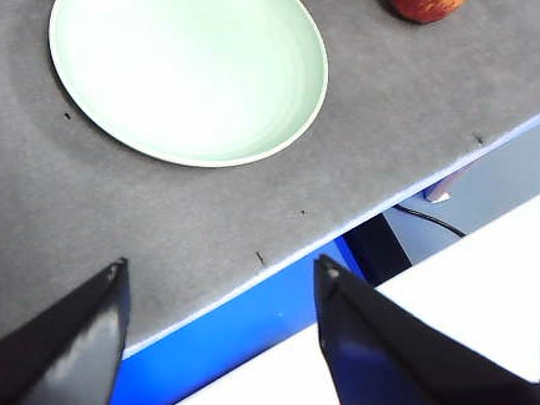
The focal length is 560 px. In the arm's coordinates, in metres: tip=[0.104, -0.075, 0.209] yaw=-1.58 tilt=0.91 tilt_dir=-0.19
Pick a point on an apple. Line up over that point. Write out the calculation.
Apple: at (425, 5)
Where the gripper would land: (135, 403)
Offset right in the image ≈ 0.212 m
Offset up in the image ≈ 0.306 m
Image right, in the arm's axes = (cos(yaw), sin(yaw)) = (cos(-1.58), sin(-1.58)) = (-0.009, -1.000)
Image up, in the arm's axes = (-sin(yaw), cos(yaw)) = (1.000, -0.009)
Move = offset right × image right + offset up × image up = 0.212 × (-0.009, -1.000) + 0.306 × (1.000, -0.009) = (0.304, -0.215) m
Target = tip + move = (0.104, -0.075) + (0.304, -0.215) = (0.408, -0.290) m
Length of the move = √(0.304² + (-0.215)²) = 0.372 m
Lined up before moving (within 0.02 m)? 0.372 ≥ 0.02, so no
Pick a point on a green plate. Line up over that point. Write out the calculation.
Green plate: at (186, 51)
Where the gripper would land: (135, 403)
Offset right in the image ≈ 0.018 m
Offset up in the image ≈ 0.240 m
Image right, in the arm's axes = (cos(yaw), sin(yaw)) = (cos(-1.58), sin(-1.58)) = (-0.009, -1.000)
Image up, in the arm's axes = (-sin(yaw), cos(yaw)) = (1.000, -0.009)
Move = offset right × image right + offset up × image up = 0.018 × (-0.009, -1.000) + 0.240 × (1.000, -0.009) = (0.240, -0.020) m
Target = tip + move = (0.104, -0.075) + (0.240, -0.020) = (0.344, -0.095) m
Length of the move = √(0.240² + (-0.020)²) = 0.241 m
Lined up before moving (within 0.02 m)? 0.241 ≥ 0.02, so no
